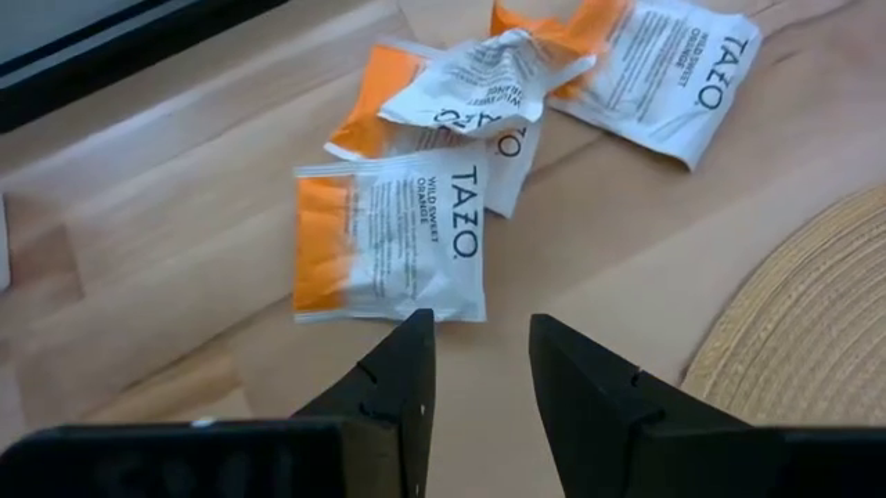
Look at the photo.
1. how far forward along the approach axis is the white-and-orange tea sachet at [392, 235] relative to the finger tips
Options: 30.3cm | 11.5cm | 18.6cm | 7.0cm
7.0cm
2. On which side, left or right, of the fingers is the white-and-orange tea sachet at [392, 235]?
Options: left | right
left
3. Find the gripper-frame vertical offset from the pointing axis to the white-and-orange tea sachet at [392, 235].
up by 0.2cm
